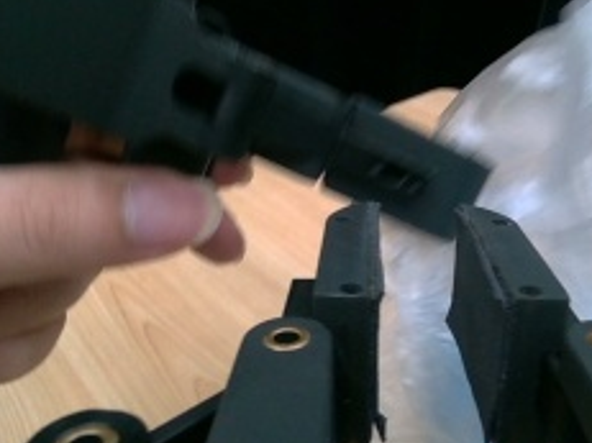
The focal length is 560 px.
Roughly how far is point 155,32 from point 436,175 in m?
0.062

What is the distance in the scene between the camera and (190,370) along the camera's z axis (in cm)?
33.4

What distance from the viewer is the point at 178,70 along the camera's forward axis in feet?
0.318

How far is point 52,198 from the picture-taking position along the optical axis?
119 millimetres

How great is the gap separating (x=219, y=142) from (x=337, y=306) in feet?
0.133

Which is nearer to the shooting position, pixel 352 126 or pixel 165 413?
pixel 352 126

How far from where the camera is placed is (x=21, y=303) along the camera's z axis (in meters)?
0.142

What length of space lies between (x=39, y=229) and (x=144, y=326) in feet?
0.851

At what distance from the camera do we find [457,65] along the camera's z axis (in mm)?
1511

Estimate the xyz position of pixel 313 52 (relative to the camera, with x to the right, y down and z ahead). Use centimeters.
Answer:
(5.3, -46.4, 152.7)

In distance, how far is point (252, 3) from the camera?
140.8 cm

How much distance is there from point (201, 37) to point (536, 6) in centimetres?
148.3

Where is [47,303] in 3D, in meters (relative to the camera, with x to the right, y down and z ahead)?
(-0.059, 0.020, 0.144)

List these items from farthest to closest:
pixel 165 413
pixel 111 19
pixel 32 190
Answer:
pixel 165 413 → pixel 32 190 → pixel 111 19

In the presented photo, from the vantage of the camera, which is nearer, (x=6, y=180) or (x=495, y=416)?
(x=495, y=416)

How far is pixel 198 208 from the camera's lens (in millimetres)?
130

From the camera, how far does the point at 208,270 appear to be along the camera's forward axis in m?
0.405

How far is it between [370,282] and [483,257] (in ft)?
0.065

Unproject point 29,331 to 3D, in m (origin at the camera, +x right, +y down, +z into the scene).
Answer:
(-0.066, 0.028, 0.150)

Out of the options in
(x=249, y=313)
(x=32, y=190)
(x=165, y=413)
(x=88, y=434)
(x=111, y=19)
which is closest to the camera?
(x=88, y=434)

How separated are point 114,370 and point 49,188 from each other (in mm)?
245

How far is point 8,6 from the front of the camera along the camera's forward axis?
0.096 metres

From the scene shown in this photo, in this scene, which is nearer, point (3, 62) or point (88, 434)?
point (88, 434)
